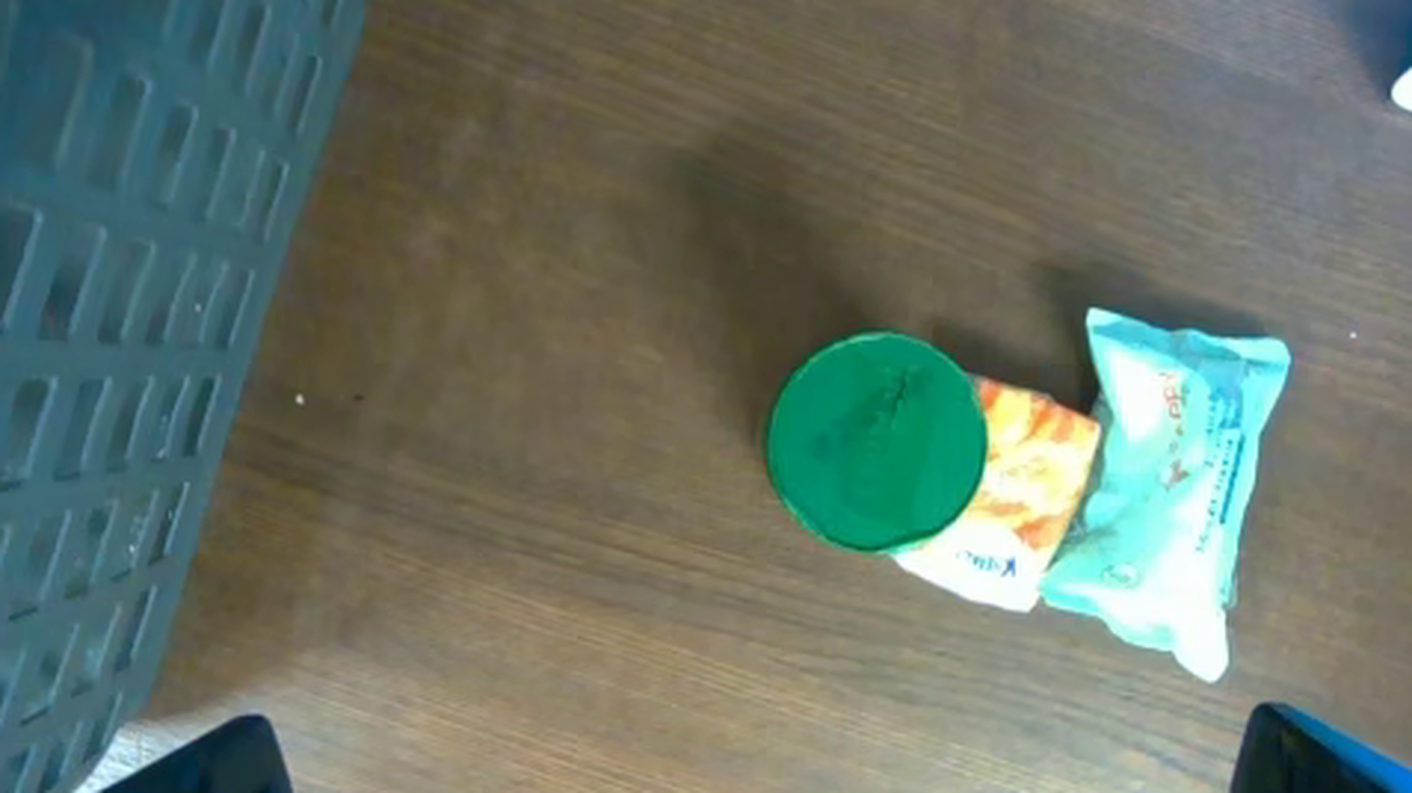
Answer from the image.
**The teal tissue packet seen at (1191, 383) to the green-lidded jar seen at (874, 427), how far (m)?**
Roughly 0.132 m in a straight line.

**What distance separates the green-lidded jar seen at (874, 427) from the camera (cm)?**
The green-lidded jar seen at (874, 427) sits about 28.6 cm away.

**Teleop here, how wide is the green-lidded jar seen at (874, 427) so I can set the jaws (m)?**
Approximately 0.064 m.

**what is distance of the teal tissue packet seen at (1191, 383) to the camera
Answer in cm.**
That's 34.1 cm.

